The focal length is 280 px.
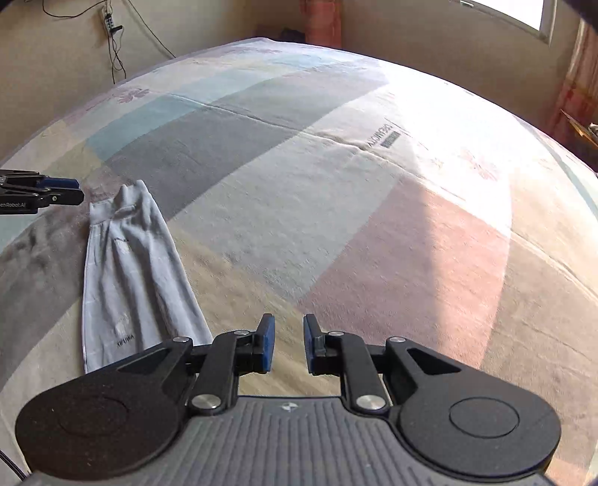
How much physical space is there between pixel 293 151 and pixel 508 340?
1.129 ft

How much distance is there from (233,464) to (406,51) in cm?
208.1

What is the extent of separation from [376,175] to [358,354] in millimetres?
295

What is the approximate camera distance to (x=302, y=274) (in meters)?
0.25

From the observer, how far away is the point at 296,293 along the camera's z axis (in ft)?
0.77

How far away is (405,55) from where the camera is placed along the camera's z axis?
138.0 centimetres

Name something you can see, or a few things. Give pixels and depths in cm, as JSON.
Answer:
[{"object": "bed", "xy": [336, 224], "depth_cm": 28.0}, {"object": "grey garment", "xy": [130, 269], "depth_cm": 24.8}]

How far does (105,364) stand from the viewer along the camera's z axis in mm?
190

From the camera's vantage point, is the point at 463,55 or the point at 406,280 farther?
the point at 463,55

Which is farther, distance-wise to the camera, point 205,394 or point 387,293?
point 387,293

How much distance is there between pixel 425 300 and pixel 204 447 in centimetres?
23.0

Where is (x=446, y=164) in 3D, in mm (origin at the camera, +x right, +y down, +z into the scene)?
(236, -142, 359)

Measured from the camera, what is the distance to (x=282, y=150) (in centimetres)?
36.4

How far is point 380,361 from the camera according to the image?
3.43 inches

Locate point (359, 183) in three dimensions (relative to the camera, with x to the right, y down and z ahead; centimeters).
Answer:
(8.2, -8.9, 32.0)

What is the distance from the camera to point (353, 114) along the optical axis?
442 mm

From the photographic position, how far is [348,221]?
28.3cm

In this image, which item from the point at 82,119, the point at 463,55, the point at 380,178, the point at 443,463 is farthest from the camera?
the point at 463,55
